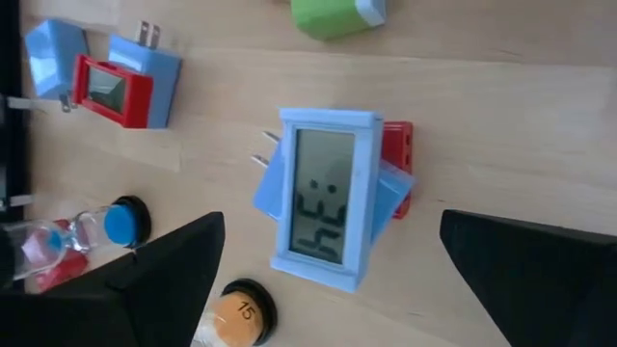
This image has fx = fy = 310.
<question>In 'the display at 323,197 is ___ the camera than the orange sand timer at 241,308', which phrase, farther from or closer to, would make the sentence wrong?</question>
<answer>Farther from.</answer>
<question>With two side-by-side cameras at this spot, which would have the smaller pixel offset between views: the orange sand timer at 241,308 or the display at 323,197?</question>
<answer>The orange sand timer.</answer>
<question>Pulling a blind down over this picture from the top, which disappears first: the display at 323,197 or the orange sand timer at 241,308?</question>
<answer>The display.</answer>
